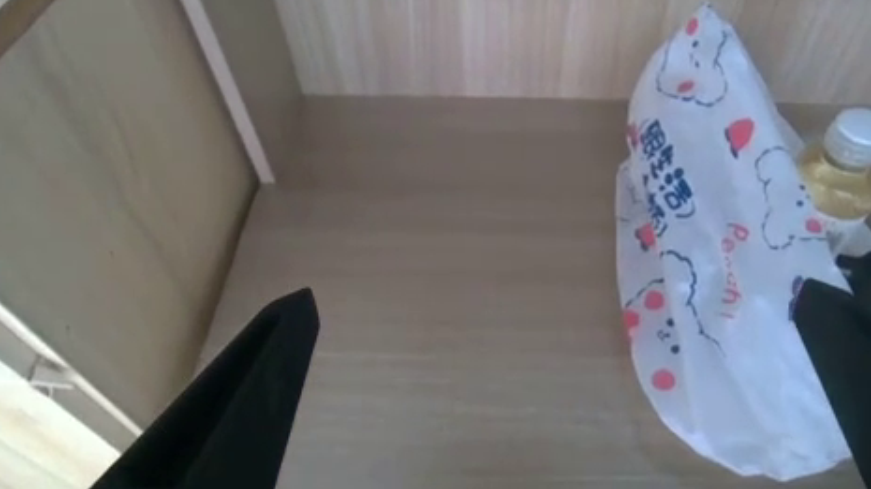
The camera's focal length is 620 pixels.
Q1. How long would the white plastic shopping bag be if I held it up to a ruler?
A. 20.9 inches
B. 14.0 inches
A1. B.

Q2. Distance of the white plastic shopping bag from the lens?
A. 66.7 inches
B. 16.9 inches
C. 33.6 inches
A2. B.

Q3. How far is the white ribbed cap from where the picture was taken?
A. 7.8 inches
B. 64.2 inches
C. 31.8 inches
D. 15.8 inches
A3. D.

